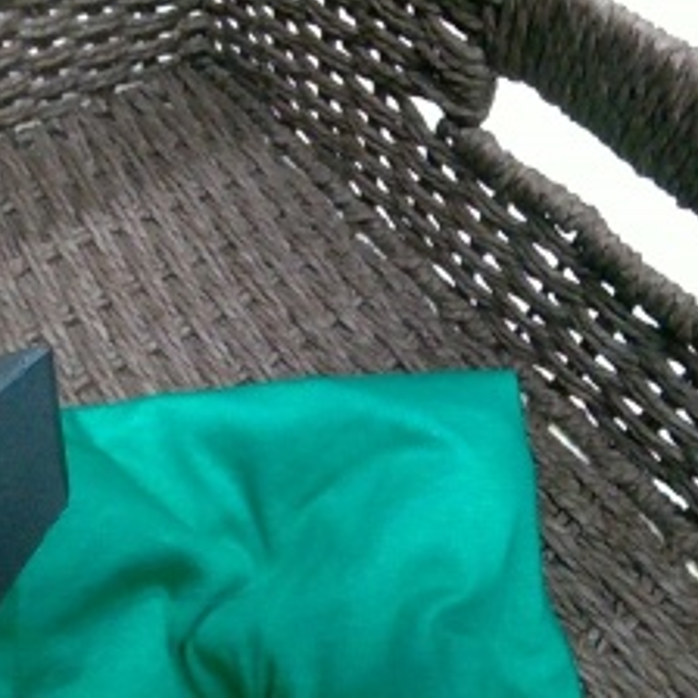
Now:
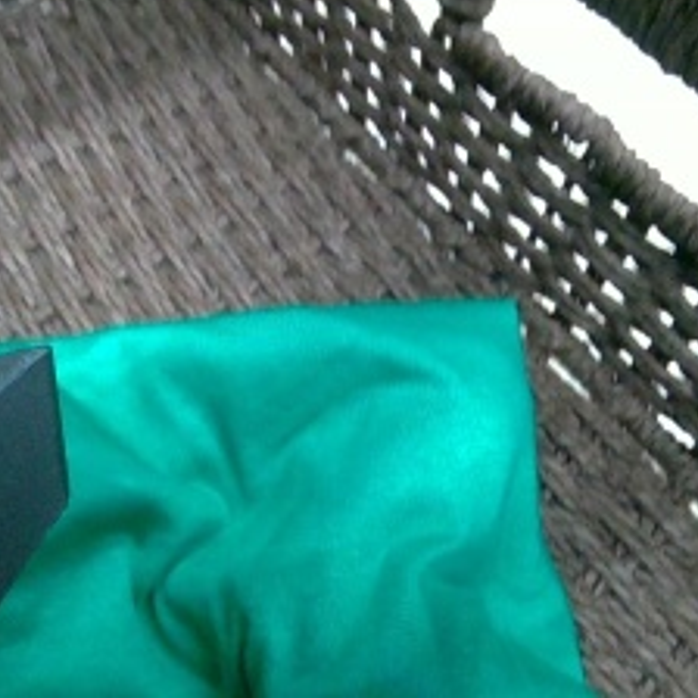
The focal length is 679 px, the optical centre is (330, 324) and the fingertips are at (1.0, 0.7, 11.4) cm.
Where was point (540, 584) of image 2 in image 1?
[544, 639]
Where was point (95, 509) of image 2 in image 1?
[134, 563]
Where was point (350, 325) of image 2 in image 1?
[365, 394]
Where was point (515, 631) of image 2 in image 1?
[522, 682]
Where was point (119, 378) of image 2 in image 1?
[156, 443]
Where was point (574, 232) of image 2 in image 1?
[568, 309]
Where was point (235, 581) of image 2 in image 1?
[261, 630]
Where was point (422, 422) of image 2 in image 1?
[431, 483]
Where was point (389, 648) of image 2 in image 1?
[405, 691]
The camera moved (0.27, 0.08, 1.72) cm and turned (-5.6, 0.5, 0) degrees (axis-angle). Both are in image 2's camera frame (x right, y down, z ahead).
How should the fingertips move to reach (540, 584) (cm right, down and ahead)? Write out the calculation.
In image 1: (544, 639)
Lens distortion: small
With the camera's turn undone = (544, 639) rotated by (5.6, -0.5, 0) degrees = (529, 561)
Disparity in y = 561 − 584 = -23 px
Pixels from centre = 561 − 324 = 237 px
Depth = (focal length × move down − pixels from centre × move ahead) / disparity = (679 × 0.08 − 237 × 1.72) / (-23) = (54.32 − 407.64) / (-23) = -353.32 / (-23) = 15.4 cm
Right of the camera = (x − centre x) × depth / focal length = (540 − 330) × 15.4 / 679 = 4.8 cm
Down from the camera = (y − centre y) × depth / focal length = (584 − 324) × 15.4 / 679 = 5.9 cm
From the fingertips = (right, down, depth) − fingertips = (4.8, 5.9, 15.4) − (1.0, 0.7, 11.4) = (3.8, 5.2, 4.0) cm
Between the fingers? no
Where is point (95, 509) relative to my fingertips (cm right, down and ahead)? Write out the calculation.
In image 1: (134, 563)
Lens distortion: small
With the camera's turn undone = (134, 563) rotated by (5.6, -0.5, 0) degrees = (133, 491)
Disparity in x = 133 − 95 = 38 px
Pixels from centre = 133 − 330 = -197 px
Depth = (focal length × move right − pixels from centre × move ahead) / disparity = (679 × 0.27 − (-197) × 1.72) / 38 = (183.33 − (-338.84)) / 38 = 522.17 / 38 = 13.7 cm
Right of the camera = (x − centre x) × depth / focal length = (95 − 330) × 13.7 / 679 = -4.7 cm
Down from the camera = (y − centre y) × depth / focal length = (509 − 324) × 13.7 / 679 = 3.7 cm
From the fingertips = (right, down, depth) − fingertips = (-4.7, 3.7, 13.7) − (1.0, 0.7, 11.4) = (-5.7, 3.0, 2.3) cm
Between the fingers? no
